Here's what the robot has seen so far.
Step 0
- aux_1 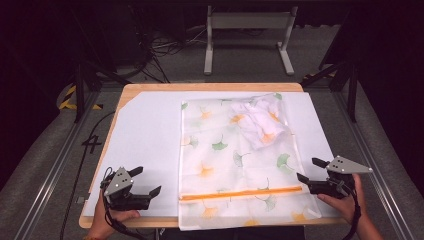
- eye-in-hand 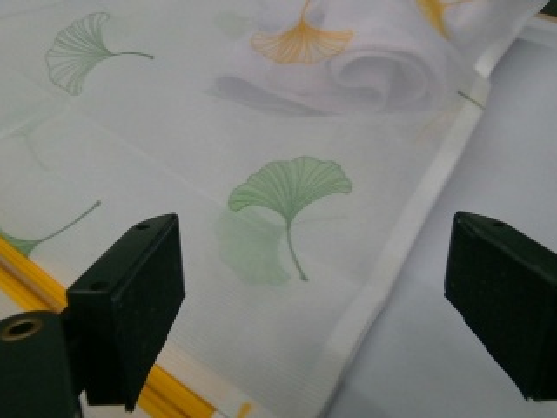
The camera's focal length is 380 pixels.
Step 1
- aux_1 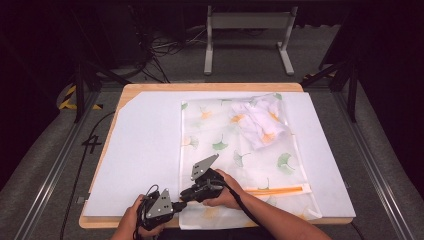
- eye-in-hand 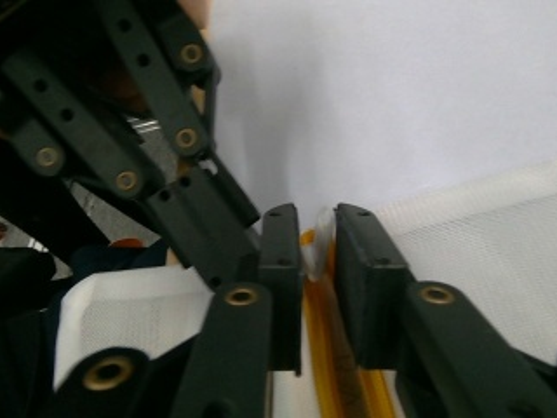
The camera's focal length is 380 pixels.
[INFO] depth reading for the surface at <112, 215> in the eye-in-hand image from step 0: 18 centimeters
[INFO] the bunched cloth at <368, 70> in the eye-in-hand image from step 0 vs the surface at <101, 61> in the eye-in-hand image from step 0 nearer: The bunched cloth at <368, 70> in the eye-in-hand image from step 0
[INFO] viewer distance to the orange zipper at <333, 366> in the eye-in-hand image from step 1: 9 centimeters
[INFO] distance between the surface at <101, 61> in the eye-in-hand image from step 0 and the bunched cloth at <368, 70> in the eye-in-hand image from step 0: 18 centimeters
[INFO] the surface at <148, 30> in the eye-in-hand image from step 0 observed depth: 29 centimeters
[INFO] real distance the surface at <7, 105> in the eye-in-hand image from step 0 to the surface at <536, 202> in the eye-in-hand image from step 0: 31 centimeters
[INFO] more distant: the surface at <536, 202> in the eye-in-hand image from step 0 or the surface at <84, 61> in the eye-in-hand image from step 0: The surface at <84, 61> in the eye-in-hand image from step 0
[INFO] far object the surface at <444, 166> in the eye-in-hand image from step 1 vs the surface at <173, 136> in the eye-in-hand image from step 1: The surface at <444, 166> in the eye-in-hand image from step 1
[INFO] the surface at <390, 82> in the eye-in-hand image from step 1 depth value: 16 centimeters
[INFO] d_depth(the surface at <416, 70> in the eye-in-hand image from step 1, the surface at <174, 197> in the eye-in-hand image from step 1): 6 centimeters
